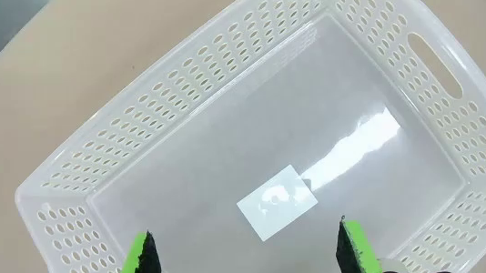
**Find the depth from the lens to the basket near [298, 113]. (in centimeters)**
That's 24.6 cm.

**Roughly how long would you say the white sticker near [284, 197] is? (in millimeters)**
Around 51 mm long.

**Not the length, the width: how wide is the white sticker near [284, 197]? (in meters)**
Maybe 0.035 m.

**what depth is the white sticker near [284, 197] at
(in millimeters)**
Around 239 mm.

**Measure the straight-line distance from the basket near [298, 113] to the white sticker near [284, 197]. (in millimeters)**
Roughly 64 mm.

